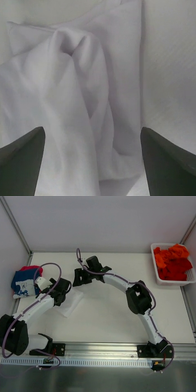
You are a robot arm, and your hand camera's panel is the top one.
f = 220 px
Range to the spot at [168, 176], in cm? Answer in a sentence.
The estimated depth of the spot at [168, 176] from the camera is 9.7 centimetres.
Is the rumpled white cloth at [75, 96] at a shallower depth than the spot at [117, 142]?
yes
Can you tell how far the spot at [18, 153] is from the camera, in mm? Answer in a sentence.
The camera sees the spot at [18, 153] at a depth of 98 millimetres.
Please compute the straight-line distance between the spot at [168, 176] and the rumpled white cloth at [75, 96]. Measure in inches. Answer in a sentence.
The real-world distance between the spot at [168, 176] and the rumpled white cloth at [75, 96] is approximately 4.5 inches.
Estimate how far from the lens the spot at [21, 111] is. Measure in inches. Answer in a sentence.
In camera coordinates, the spot at [21, 111] has a depth of 12.1 inches.
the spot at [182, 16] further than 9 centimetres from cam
yes
